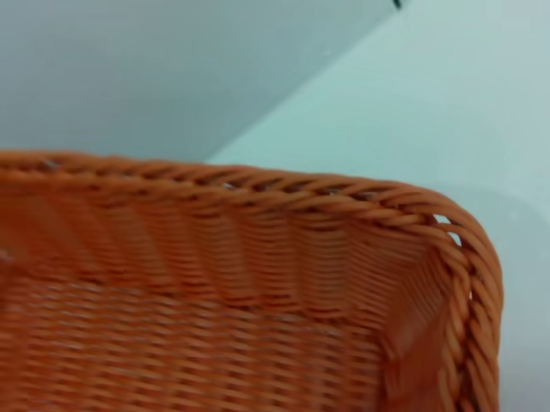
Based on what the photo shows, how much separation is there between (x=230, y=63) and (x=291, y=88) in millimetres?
55

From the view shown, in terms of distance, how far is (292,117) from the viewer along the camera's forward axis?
1.206ft

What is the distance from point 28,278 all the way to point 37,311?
21 mm

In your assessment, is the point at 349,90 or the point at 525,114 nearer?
the point at 525,114

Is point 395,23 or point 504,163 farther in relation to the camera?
point 395,23

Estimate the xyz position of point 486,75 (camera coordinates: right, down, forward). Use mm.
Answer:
(111, -72, 284)

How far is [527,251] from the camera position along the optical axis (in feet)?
0.75

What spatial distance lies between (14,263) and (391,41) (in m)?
0.27

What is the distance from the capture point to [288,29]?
329 mm

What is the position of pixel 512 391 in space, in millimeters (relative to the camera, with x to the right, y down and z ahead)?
(92, 74, 209)

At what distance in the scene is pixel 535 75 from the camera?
267mm

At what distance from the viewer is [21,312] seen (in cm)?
31.5

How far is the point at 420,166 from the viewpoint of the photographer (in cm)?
28.4

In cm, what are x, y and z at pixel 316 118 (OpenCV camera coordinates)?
(2.4, -6.0, 35.2)

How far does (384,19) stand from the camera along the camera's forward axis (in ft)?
1.15

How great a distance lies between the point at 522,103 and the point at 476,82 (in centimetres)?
3.1

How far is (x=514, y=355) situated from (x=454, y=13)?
20.6 cm

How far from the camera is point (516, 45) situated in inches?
11.07

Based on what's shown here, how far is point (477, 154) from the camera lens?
0.873ft

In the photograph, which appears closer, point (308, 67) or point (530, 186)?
point (530, 186)

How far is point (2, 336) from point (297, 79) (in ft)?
0.81
